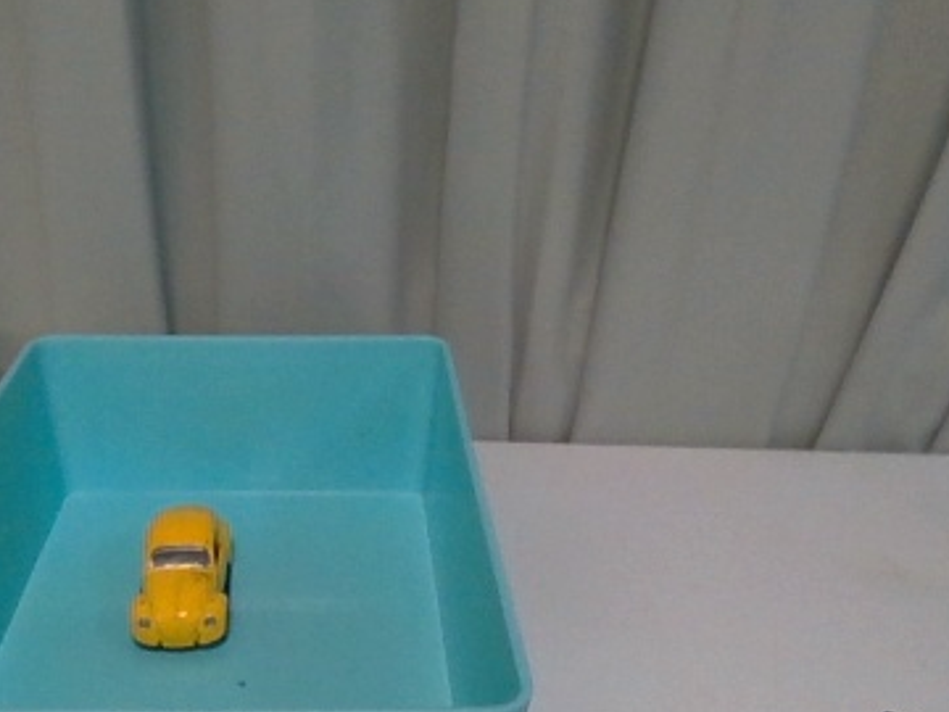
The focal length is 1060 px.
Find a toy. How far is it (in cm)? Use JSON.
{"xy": [180, 610], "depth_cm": 49.8}
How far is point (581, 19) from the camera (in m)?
0.541
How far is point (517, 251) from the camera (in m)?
0.620
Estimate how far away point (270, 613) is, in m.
0.534
